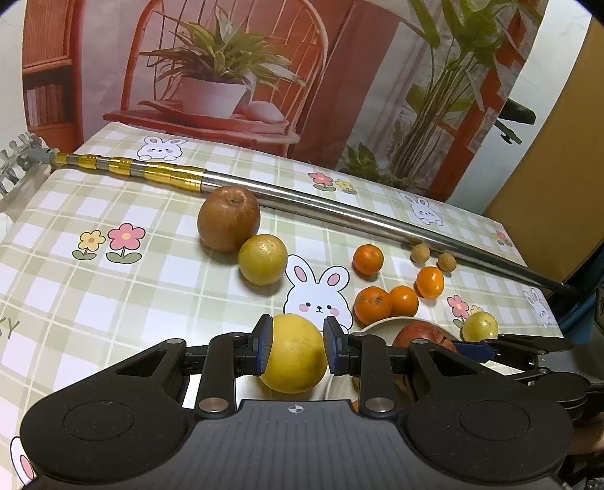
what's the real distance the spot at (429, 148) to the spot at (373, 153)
152 millimeters
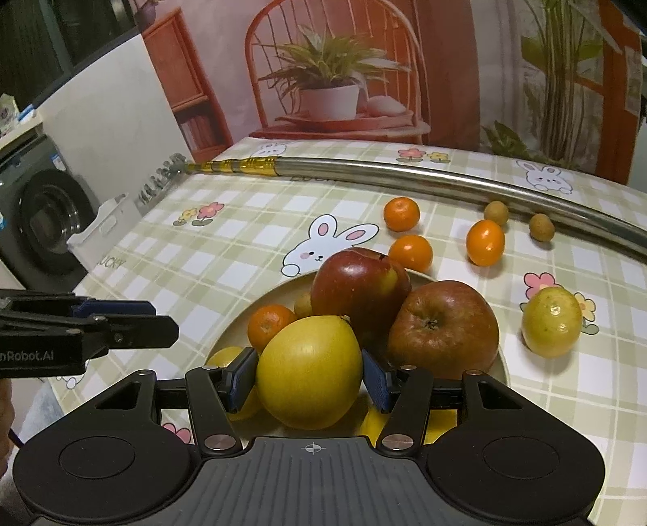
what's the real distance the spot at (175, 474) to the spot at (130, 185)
1602 millimeters
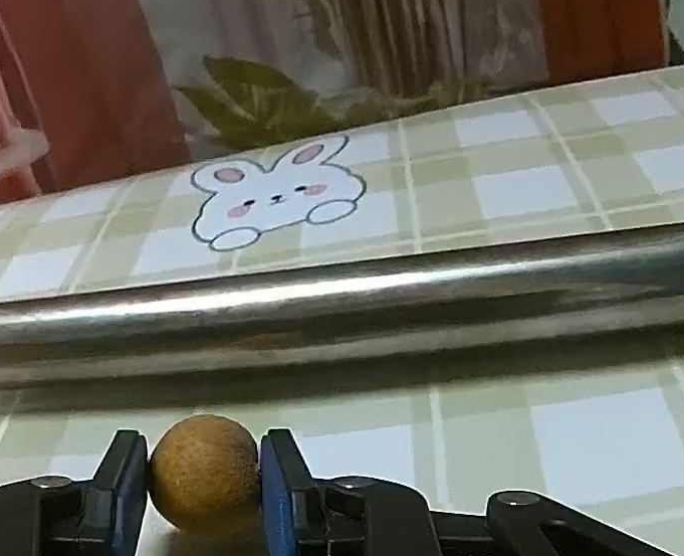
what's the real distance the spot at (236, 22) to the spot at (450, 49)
162 millimeters
